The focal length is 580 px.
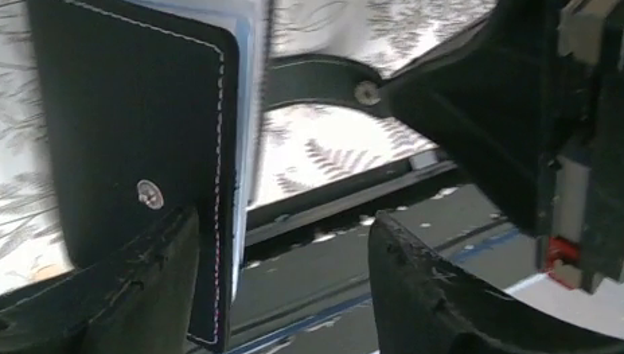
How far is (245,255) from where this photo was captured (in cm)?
27.5

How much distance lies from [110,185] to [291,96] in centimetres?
8.4

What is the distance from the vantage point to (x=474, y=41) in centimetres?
14.3

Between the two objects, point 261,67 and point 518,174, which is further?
point 261,67

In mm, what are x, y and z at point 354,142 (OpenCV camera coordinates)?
(19, -16, 264)

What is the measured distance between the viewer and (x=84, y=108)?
161mm

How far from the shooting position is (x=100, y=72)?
0.149 meters

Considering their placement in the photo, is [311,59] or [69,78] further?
[311,59]

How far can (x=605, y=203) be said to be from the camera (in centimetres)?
12.2

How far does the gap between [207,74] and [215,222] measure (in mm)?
41

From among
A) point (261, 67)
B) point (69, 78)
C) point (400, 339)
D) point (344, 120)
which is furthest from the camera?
point (344, 120)

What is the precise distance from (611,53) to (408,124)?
0.109 metres

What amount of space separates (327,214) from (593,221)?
0.170 m

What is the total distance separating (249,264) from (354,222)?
60 millimetres

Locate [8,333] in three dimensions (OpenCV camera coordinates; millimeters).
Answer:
(-36, 18, 68)

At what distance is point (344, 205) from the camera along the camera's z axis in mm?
292

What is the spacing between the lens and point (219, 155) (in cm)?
13.3

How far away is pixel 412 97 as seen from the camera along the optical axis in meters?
0.189

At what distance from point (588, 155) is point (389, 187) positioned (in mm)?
180

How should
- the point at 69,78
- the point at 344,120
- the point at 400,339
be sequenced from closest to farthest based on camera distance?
1. the point at 400,339
2. the point at 69,78
3. the point at 344,120

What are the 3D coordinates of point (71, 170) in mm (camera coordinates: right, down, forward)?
(-77, -2, 181)

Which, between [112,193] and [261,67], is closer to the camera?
[112,193]

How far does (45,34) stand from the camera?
0.519ft
